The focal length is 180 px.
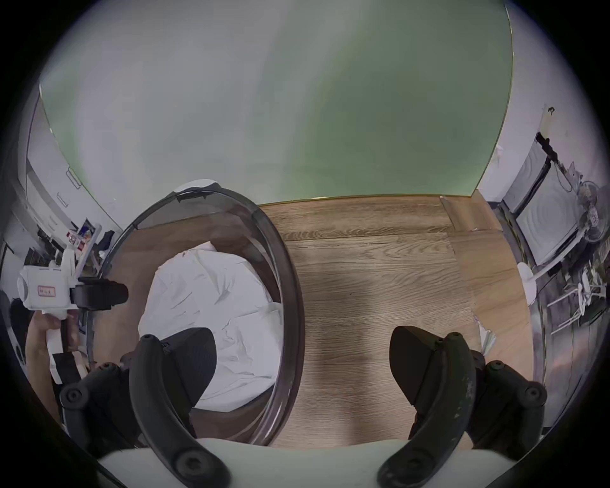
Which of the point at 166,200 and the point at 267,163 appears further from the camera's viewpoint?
the point at 267,163

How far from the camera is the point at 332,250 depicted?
12.39 inches

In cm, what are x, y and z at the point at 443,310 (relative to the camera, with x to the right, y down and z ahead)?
(22.6, 10.9, 22.6)

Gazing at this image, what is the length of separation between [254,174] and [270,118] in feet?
0.394

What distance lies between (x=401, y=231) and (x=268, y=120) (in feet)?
1.014

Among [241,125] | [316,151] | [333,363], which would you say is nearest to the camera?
[333,363]

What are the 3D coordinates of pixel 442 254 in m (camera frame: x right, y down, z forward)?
(0.258, 0.019, 0.276)

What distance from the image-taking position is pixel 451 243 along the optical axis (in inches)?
11.11

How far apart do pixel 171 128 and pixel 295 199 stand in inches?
11.90

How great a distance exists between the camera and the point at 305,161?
12.50 inches

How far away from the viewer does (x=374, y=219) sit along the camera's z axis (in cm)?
33.7

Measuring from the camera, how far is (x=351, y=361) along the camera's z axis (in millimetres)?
216

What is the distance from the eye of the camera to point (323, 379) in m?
0.207

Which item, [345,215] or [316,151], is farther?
[345,215]

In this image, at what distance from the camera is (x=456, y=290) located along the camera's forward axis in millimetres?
237

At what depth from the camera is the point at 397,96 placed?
20.1 cm

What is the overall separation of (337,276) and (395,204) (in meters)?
0.205

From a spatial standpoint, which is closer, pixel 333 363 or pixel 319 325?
pixel 333 363

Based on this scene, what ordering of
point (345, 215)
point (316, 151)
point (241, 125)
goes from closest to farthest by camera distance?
point (241, 125) < point (316, 151) < point (345, 215)

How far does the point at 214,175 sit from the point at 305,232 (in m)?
0.223

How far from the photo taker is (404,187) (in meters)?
0.357

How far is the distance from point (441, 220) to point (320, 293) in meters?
0.297

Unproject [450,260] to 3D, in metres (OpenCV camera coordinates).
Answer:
(0.273, 0.030, 0.266)
